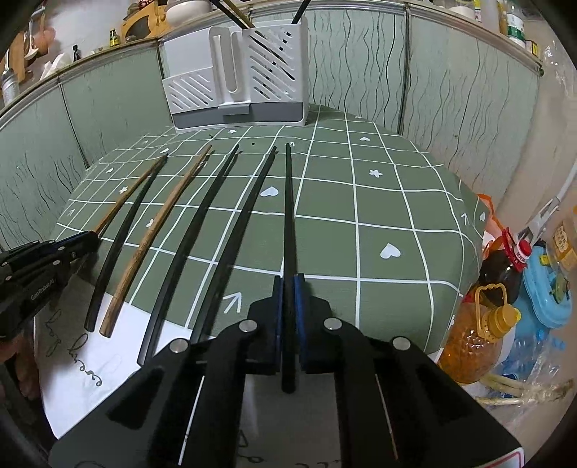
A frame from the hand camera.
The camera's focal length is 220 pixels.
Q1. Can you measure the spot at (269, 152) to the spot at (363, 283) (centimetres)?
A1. That's roughly 18.4 centimeters.

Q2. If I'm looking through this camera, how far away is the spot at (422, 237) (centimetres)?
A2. Looks like 14.7 centimeters.

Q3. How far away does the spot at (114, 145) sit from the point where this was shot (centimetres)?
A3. Roughly 59.5 centimeters.

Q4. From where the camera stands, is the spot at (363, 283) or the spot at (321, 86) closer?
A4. The nearer one is the spot at (363, 283).

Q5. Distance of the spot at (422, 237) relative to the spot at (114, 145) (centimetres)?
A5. Straight line: 92.6 centimeters.

